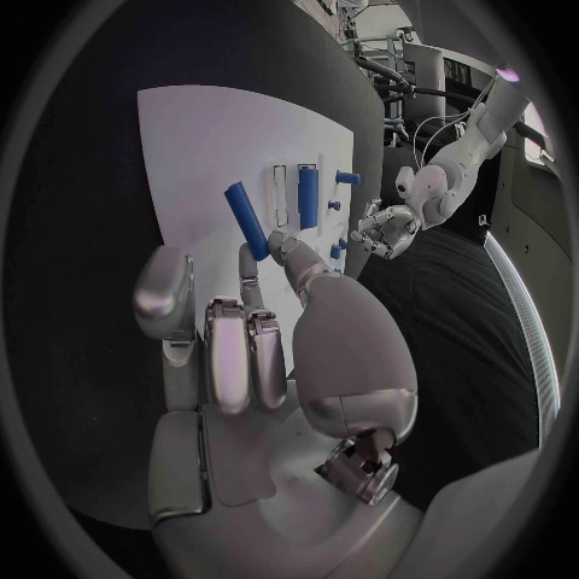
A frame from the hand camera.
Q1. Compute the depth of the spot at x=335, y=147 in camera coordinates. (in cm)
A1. Its depth is about 24.2 cm.

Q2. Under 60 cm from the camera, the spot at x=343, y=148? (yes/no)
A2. Yes

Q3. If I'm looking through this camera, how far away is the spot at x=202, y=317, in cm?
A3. Maybe 14.7 cm.

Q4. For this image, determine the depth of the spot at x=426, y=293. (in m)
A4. Approximately 0.984 m.

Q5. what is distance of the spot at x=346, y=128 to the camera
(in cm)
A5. Around 26.4 cm.

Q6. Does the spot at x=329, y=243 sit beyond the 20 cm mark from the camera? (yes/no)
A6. Yes

